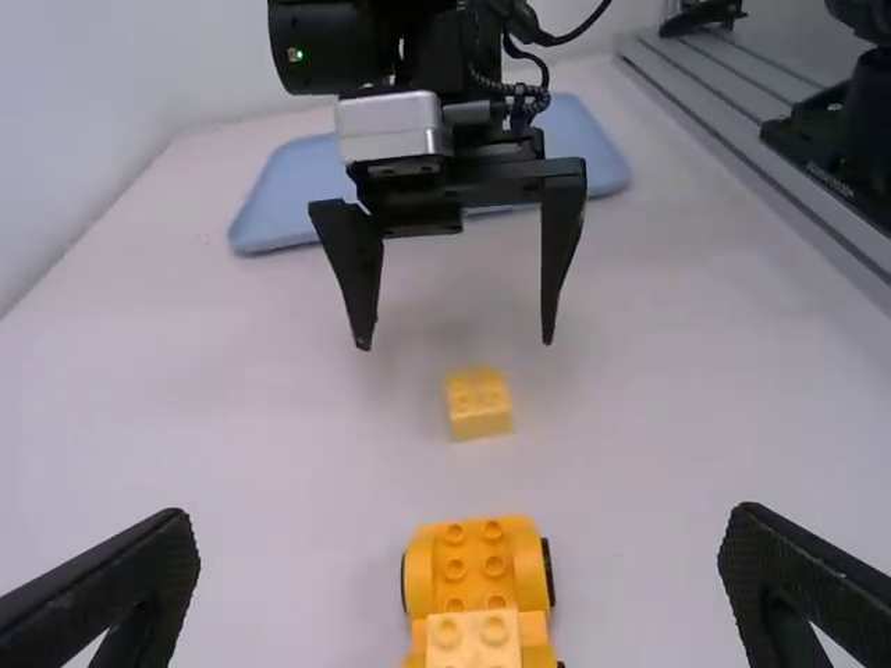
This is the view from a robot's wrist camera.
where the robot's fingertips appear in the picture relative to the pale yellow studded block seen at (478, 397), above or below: below
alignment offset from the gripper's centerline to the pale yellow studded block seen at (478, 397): right 1.1 cm / down 8.7 cm
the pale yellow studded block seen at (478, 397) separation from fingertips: 20.3 cm
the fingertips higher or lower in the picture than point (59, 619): higher
